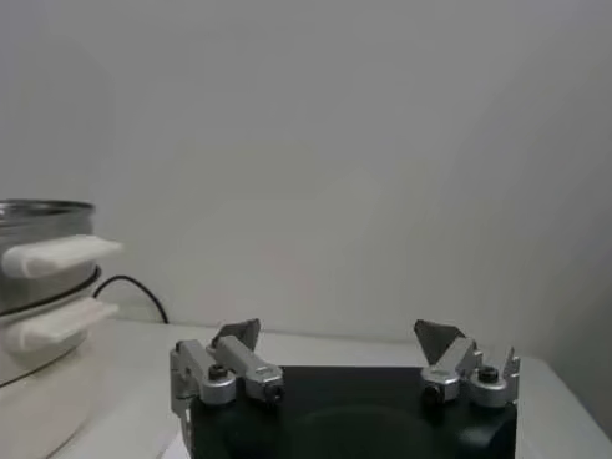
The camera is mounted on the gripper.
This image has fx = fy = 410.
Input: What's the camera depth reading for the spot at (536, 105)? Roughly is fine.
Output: 53 cm.
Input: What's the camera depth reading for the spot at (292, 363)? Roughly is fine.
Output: 56 cm.
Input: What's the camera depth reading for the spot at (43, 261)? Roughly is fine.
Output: 31 cm.
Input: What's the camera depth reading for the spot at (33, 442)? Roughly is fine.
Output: 35 cm.
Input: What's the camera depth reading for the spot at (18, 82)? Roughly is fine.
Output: 72 cm.
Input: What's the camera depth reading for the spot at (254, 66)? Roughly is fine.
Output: 62 cm.
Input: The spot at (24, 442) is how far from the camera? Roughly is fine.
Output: 34 cm.
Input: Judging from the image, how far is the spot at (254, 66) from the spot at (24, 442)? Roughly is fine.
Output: 53 cm.
